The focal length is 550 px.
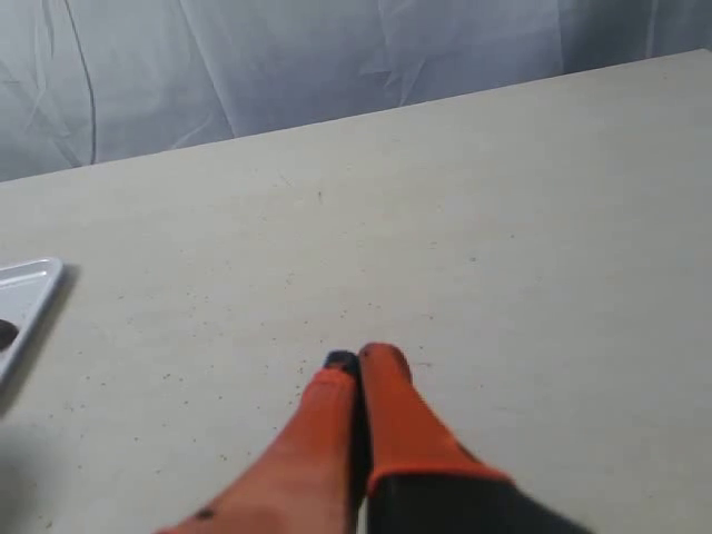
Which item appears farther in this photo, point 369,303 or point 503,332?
point 369,303

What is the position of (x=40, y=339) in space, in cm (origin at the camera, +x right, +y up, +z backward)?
(-24.3, -7.4, -42.9)

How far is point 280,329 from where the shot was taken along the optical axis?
384 mm

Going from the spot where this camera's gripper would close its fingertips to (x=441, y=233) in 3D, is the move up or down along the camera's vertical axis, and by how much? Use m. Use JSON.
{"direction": "up", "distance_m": 0.043}

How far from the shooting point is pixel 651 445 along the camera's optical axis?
266mm

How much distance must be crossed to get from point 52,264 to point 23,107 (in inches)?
16.71

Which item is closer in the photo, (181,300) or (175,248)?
(181,300)

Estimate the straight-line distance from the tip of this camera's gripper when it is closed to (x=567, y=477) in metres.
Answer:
0.189

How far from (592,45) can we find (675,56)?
0.383 feet

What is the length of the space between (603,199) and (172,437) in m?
0.351

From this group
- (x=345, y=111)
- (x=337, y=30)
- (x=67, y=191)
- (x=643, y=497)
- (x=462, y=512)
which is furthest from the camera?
(x=345, y=111)

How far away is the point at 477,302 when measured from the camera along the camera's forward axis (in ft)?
1.203

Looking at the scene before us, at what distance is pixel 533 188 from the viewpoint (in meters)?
0.459

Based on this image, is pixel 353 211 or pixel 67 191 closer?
pixel 353 211

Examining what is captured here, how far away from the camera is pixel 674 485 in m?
0.249

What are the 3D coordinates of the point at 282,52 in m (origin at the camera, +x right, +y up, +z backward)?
(-0.097, 0.255, -0.734)

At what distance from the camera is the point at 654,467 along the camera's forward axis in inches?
10.13

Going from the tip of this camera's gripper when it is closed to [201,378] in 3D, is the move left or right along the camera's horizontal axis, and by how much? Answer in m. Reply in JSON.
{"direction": "left", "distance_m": 0.102}

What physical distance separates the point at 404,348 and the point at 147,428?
16.5 cm

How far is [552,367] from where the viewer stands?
0.313 m

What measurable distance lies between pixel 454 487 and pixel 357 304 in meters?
0.321

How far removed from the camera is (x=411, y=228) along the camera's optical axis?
0.450 m

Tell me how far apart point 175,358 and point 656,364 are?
11.81 inches

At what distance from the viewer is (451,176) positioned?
50.3cm

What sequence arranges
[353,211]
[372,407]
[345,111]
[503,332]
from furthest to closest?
[345,111], [353,211], [503,332], [372,407]

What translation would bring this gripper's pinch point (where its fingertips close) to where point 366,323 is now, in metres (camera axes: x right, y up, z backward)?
(0.007, -0.020, -0.252)

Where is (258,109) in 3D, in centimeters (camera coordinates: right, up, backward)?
(-13.6, 19.2, -78.2)
